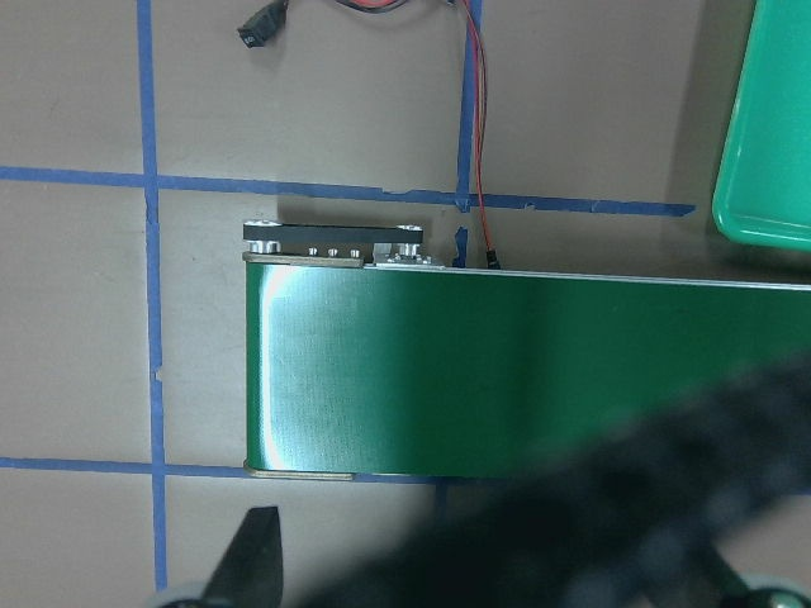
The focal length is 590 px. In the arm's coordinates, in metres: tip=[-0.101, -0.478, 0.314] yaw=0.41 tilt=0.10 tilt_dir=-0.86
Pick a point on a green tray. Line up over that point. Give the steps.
Green tray: at (762, 205)
Spot straight below the gripper: (416, 318)
Gap right in the picture: about 0.280 m
Gap up in the picture: about 0.072 m
Picture right, in the arm's axes = (cos(yaw), sin(yaw)) = (cos(0.41), sin(0.41)) = (0.917, 0.399)
Picture up, in the arm's axes = (-sin(yaw), cos(yaw)) = (-0.399, 0.917)
Move = gap right * picture right + gap up * picture up = 0.280 * (0.917, 0.399) + 0.072 * (-0.399, 0.917) = (0.228, 0.178) m
Target = tip + move = (-0.101, -0.478) + (0.228, 0.178) = (0.127, -0.300) m
Length of the move = sqrt(0.228^2 + 0.178^2) = 0.289 m
Lined up before the move (within 0.02 m)? 0.289 >= 0.02, so no
